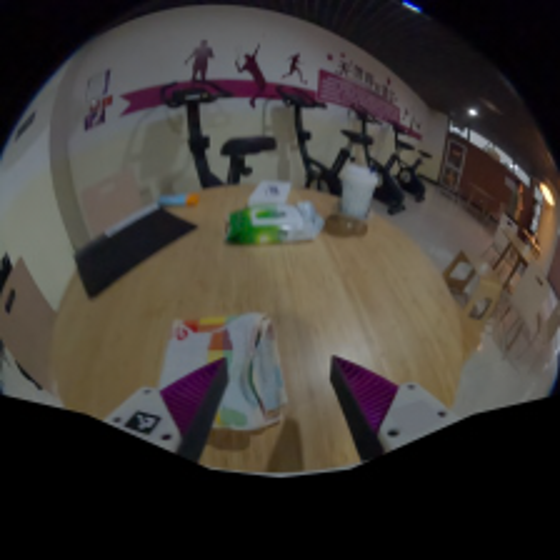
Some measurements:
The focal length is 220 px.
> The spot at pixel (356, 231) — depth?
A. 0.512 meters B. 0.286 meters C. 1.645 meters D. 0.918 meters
A
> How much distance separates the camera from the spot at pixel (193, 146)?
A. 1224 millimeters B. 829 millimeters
A
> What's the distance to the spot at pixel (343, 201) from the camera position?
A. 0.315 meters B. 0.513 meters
B
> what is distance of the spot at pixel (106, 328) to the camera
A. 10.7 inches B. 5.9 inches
A
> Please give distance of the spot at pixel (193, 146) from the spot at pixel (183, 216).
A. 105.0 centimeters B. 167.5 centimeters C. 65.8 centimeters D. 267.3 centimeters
A
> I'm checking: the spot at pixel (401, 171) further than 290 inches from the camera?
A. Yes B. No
B
